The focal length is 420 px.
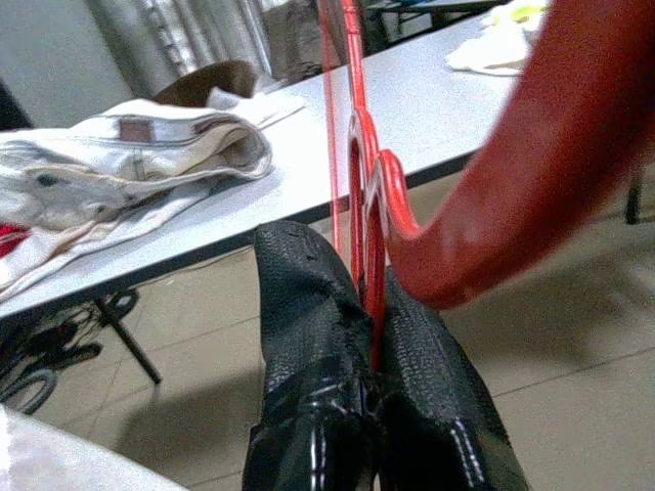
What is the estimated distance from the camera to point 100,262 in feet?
1.445

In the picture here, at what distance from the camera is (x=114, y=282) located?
0.407 metres

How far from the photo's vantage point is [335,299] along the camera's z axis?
69mm

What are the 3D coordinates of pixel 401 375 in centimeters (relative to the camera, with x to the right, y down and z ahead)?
(1.1, 2.0, 6.2)

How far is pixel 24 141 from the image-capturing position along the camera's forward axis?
45.9 cm

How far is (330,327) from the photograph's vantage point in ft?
0.212

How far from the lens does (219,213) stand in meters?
0.450

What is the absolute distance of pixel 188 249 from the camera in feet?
1.319

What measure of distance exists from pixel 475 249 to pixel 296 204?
363mm

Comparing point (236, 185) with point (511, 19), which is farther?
point (511, 19)

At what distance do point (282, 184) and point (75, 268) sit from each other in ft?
0.796

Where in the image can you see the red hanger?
(361,154)

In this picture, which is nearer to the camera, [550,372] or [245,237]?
[245,237]

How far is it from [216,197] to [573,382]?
85.4 cm

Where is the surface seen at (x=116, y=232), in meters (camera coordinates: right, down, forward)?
(-0.243, -0.011, 0.479)

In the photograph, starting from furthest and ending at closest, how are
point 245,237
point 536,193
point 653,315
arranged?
1. point 653,315
2. point 245,237
3. point 536,193

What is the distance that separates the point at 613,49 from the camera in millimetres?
39

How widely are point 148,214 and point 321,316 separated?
471 millimetres
